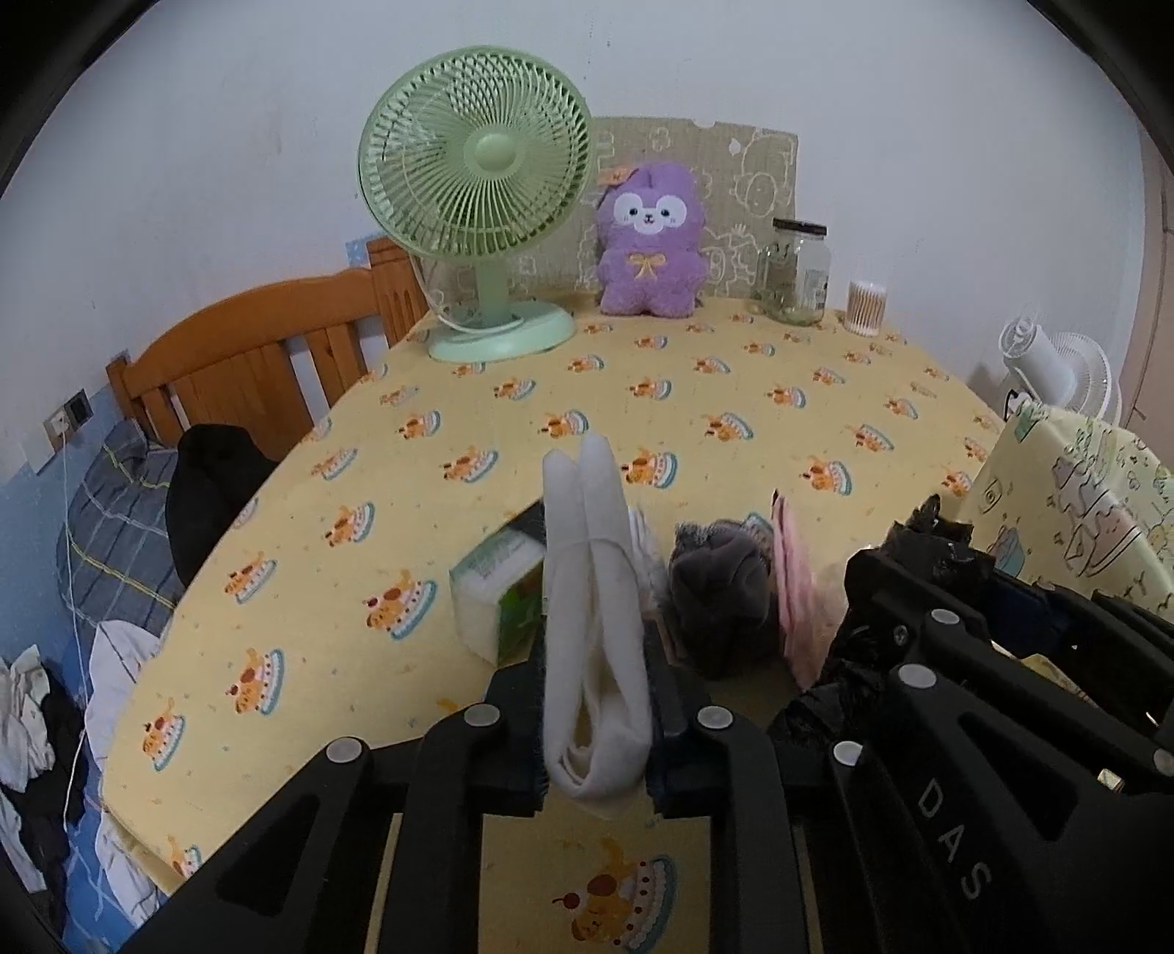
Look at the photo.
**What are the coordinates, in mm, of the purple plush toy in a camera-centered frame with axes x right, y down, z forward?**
(72, -359, 467)

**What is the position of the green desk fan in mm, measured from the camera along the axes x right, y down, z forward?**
(-94, -290, 269)

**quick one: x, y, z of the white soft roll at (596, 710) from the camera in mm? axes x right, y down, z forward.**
(1, 35, 75)

